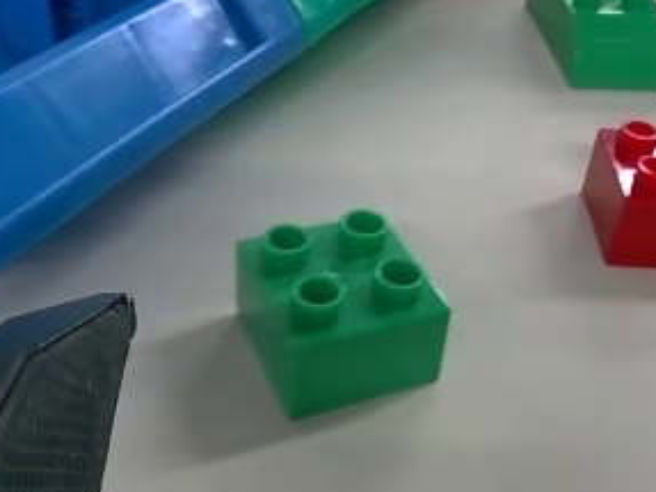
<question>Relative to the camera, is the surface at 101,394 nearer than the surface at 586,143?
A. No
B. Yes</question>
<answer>B. Yes</answer>
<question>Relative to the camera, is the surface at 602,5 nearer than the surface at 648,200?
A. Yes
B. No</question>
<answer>B. No</answer>
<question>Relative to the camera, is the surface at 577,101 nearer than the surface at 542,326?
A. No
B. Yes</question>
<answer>A. No</answer>
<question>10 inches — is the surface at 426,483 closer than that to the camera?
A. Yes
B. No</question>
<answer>A. Yes</answer>
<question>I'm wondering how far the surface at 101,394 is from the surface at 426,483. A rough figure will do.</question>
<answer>3 inches</answer>
